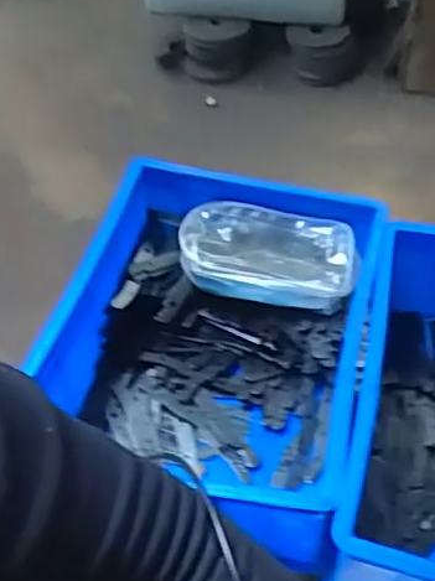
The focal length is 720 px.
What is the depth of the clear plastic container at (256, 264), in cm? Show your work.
Opposite edges: (177, 240), (356, 272)
True span ≈ 20.4 cm
Span in pixels = √((356 - 177)² + (272 - 240)²) = 182 px
Distance from the camera = focal length × true span / span in pixels = 720 × 20.4 / 182 = 80.7 cm
